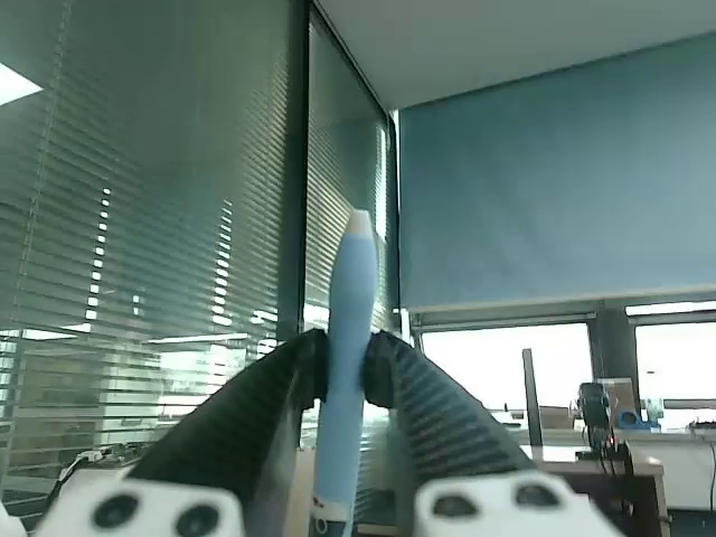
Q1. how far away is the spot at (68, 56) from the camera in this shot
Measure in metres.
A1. Approximately 0.86 m

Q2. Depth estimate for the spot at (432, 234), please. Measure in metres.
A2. Approximately 2.22 m

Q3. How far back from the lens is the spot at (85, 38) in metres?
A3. Approximately 0.90 m

